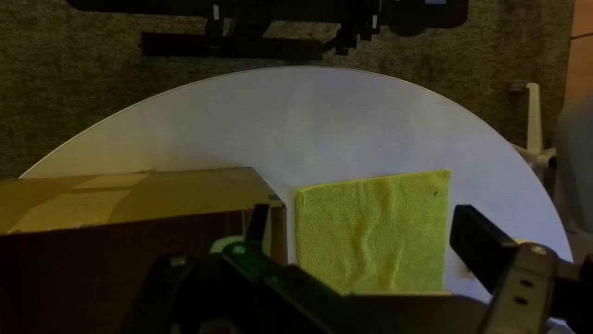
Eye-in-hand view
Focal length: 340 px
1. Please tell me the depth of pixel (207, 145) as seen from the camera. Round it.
22 inches.
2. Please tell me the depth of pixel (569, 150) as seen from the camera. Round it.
37 inches.
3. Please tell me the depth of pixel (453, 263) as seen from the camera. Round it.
28 inches.
